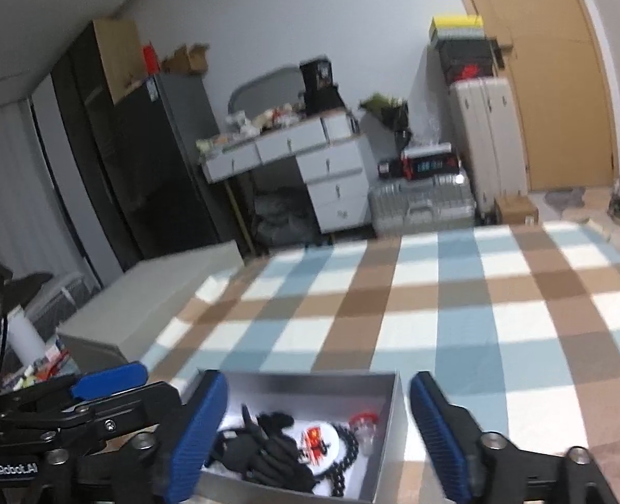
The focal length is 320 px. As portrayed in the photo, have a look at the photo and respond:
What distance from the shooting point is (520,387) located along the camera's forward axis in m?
0.203

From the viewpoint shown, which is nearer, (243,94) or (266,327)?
(266,327)

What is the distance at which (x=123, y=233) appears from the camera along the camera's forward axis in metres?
2.436

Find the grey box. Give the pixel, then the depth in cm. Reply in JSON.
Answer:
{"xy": [387, 456], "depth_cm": 14.4}

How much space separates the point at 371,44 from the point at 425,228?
125.0 centimetres

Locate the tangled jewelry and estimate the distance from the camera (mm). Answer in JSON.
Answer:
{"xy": [339, 480], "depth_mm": 177}

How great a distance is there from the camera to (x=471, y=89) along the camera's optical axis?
120.5 cm

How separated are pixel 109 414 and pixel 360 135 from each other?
1.778 meters

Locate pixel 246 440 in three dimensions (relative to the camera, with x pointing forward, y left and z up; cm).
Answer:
(19.5, 4.6, -13.2)

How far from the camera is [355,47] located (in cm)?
170.8

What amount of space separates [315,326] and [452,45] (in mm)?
1563

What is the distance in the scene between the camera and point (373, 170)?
1.774 metres

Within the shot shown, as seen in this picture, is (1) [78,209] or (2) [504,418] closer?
(2) [504,418]

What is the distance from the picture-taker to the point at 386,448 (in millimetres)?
143

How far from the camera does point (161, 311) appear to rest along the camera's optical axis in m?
0.503

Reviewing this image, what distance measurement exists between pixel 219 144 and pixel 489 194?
1.561m

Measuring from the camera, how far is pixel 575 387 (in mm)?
175

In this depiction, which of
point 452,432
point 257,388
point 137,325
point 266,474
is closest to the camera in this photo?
point 452,432

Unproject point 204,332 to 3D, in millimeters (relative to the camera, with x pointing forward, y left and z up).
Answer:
(463, 164, -120)
